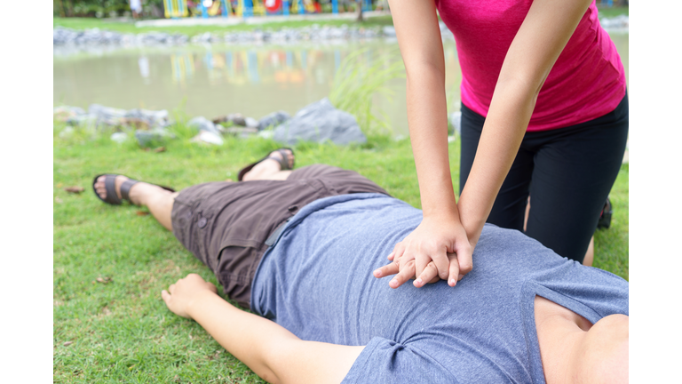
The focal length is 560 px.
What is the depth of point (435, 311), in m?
1.019
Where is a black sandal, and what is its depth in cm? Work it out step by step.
Pixel: (113, 189)
Edges: (92, 188), (174, 189)
Span in the image = sqrt((174 - 92)^2 + (189 - 188)^2) = 82 px
Physical span ≈ 27.7 cm
Depth = focal length * physical span / span in the image = 560 * 27.7 / 82 = 189.2 cm
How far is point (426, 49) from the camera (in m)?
1.149
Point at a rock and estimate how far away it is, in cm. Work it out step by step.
Pixel: (320, 125)
Edges: (274, 129), (358, 125)
Span in the image = sqrt((358 - 274)^2 + (129 - 125)^2) = 84 px
Physical span ≈ 39.0 cm
Depth = focal length * physical span / span in the image = 560 * 39.0 / 84 = 260.0 cm
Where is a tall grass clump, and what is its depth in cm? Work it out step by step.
Pixel: (366, 85)
Edges: (360, 126), (374, 52)
Span in the image = sqrt((374 - 360)^2 + (126 - 52)^2) = 75 px
Physical span ≈ 39.4 cm
Depth = focal length * physical span / span in the image = 560 * 39.4 / 75 = 294.2 cm
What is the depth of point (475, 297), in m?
1.011
